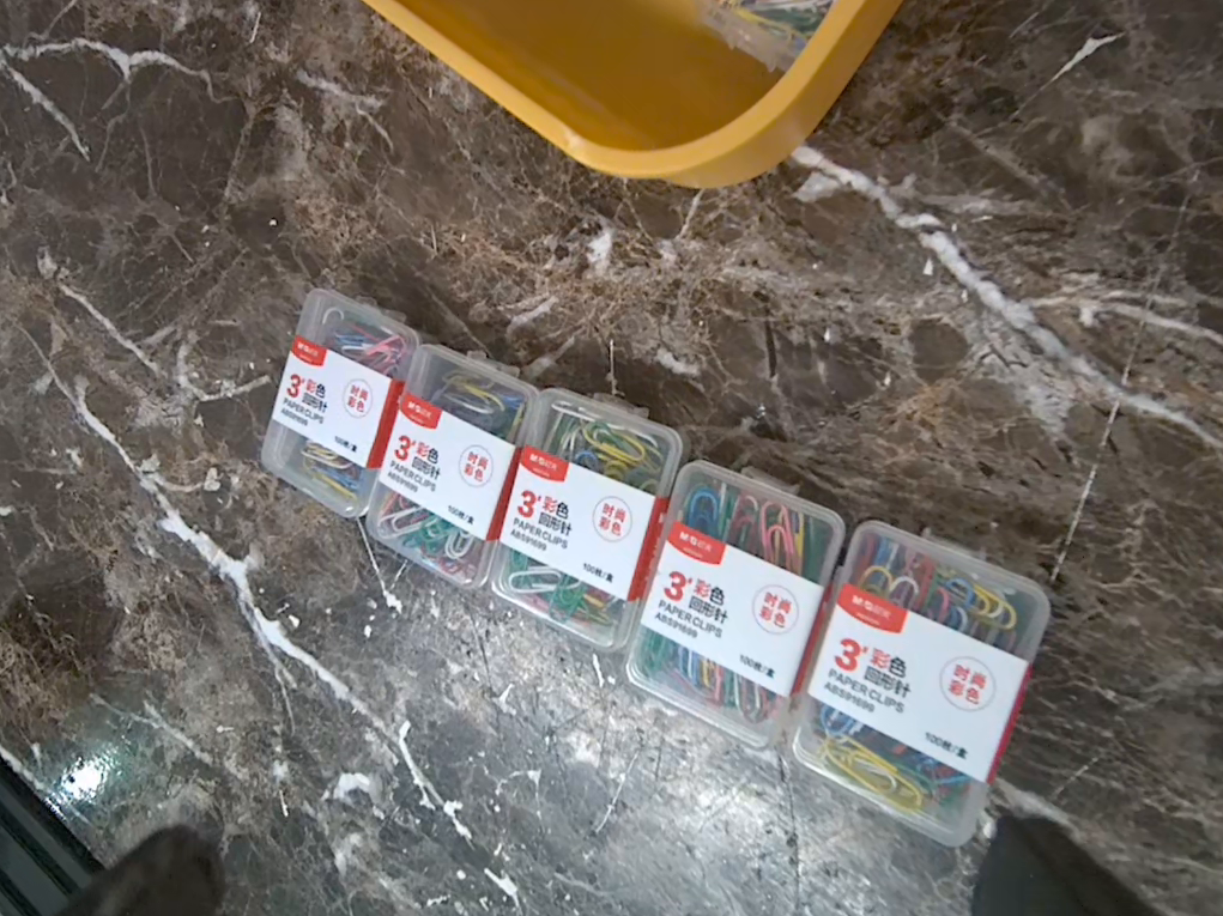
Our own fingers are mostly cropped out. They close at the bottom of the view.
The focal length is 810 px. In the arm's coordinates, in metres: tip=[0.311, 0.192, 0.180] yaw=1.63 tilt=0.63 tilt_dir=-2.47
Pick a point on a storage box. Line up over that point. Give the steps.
Storage box: at (575, 66)
Where the gripper would land: (803, 619)
Offset right in the picture ≈ -0.080 m
Offset up in the picture ≈ 0.169 m
Picture right, in the arm's axes = (cos(yaw), sin(yaw)) = (cos(1.63), sin(1.63)) = (-0.059, 0.998)
Picture up, in the arm's axes = (-sin(yaw), cos(yaw)) = (-0.998, -0.059)
Move = offset right × picture right + offset up × picture up = -0.080 × (-0.059, 0.998) + 0.169 × (-0.998, -0.059) = (-0.164, -0.090) m
Goal = tip + move = (0.311, 0.192) + (-0.164, -0.090) = (0.147, 0.102) m
Distance to move = √((-0.164)² + (-0.090)²) = 0.187 m
Lined up to begin with (within 0.02 m)? 0.187 ≥ 0.02, so no
